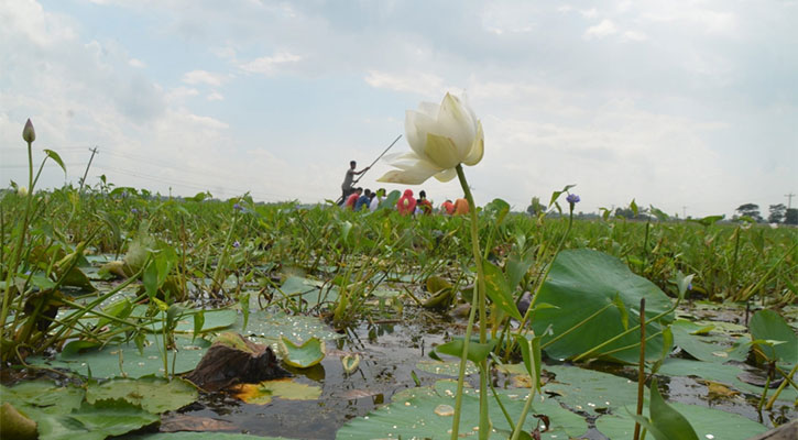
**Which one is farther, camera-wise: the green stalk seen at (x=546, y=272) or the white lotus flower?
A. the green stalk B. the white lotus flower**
A. the green stalk

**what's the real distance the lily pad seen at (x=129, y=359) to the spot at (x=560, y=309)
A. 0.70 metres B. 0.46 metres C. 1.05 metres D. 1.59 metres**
C. 1.05 metres

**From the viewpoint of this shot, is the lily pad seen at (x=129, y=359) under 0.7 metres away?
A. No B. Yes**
A. No

